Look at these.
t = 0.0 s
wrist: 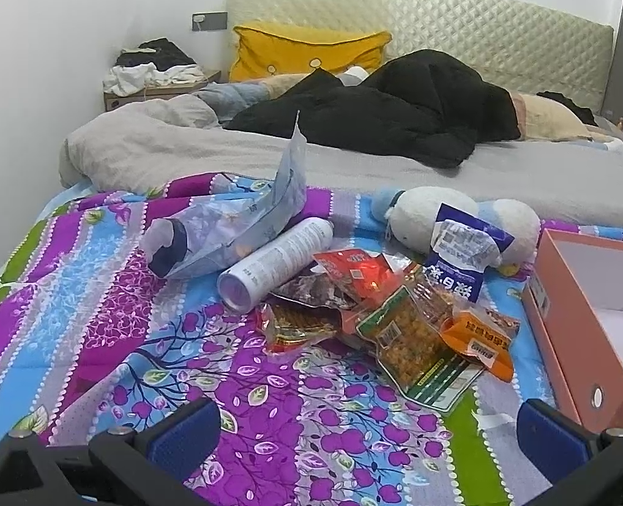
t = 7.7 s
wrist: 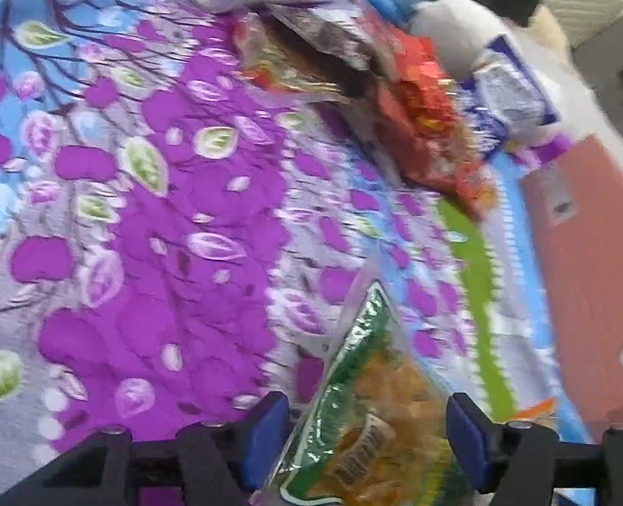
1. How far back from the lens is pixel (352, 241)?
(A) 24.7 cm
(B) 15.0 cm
A
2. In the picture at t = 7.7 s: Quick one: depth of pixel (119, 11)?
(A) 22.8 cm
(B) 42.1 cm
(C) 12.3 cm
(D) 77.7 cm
A
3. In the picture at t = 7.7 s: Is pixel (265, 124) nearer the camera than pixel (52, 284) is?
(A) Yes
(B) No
B
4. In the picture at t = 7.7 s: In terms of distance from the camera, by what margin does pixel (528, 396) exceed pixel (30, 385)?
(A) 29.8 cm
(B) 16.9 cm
B
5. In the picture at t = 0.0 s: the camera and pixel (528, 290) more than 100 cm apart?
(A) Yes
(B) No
B
